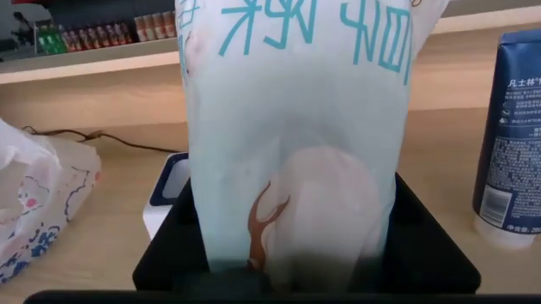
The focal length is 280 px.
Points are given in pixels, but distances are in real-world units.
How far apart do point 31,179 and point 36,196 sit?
0.035m

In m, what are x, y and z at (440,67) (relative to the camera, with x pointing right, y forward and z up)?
(0.277, 0.457, 0.138)

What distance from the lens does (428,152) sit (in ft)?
1.357

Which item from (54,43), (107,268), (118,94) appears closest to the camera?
(107,268)

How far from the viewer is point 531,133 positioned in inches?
8.40

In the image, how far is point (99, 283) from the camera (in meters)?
0.311

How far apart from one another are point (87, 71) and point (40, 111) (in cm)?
33.0

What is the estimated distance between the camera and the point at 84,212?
0.418 metres

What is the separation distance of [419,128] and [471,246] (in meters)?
0.233

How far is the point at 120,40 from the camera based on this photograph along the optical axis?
1.879m

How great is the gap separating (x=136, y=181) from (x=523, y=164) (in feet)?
1.595

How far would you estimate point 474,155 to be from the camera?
0.392m

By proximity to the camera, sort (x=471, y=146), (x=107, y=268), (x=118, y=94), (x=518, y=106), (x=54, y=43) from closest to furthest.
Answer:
1. (x=518, y=106)
2. (x=107, y=268)
3. (x=471, y=146)
4. (x=118, y=94)
5. (x=54, y=43)

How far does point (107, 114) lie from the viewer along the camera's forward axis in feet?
2.190

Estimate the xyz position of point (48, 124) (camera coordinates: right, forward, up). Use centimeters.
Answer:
(-57.6, 72.6, 7.0)

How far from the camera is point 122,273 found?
318 millimetres

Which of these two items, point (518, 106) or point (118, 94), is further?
point (118, 94)

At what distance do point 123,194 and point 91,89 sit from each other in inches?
13.04

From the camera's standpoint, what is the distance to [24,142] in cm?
38.7

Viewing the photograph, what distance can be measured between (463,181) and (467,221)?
69 mm

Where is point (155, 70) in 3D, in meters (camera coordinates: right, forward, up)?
(-0.233, 0.572, 0.165)

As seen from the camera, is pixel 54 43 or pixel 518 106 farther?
pixel 54 43

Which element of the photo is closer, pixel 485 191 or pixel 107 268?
pixel 485 191
